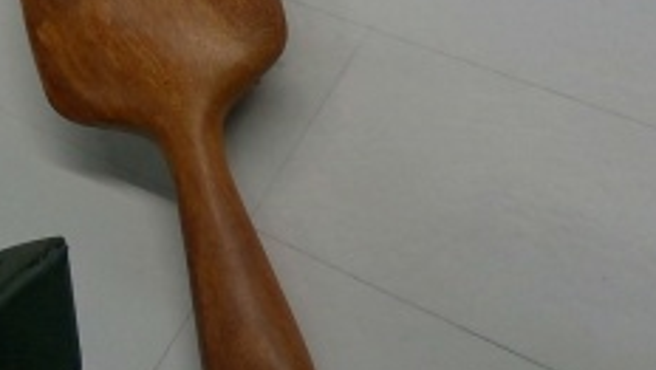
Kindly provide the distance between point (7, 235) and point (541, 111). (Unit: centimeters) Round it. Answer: About 19 cm
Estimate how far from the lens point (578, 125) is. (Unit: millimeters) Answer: About 213 mm
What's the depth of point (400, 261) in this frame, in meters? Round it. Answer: About 0.19 m
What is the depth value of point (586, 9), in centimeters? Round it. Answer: About 24 cm
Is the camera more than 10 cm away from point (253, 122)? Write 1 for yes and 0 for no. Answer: 1
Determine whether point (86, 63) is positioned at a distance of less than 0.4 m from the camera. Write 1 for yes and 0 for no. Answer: 1
